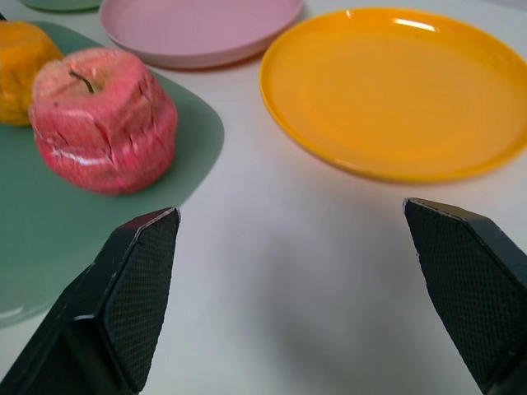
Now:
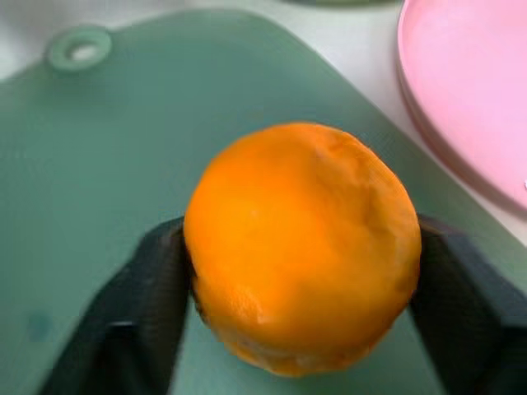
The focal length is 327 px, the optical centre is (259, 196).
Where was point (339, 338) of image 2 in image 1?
out of view
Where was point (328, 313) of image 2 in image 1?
out of view
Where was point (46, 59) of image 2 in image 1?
out of view
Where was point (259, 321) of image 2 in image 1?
out of view
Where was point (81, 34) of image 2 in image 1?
out of view
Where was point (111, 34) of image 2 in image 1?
out of view
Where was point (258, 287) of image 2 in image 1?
out of view
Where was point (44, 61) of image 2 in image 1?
out of view
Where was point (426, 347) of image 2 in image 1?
on the gripper
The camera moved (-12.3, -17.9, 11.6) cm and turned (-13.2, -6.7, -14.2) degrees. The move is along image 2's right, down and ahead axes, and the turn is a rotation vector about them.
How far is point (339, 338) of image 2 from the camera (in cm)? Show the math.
Match in image 1: out of view, so can't triangulate
Estimated depth ≈ 6.3 cm
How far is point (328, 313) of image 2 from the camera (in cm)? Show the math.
Match in image 1: out of view, so can't triangulate
Estimated depth ≈ 6.3 cm
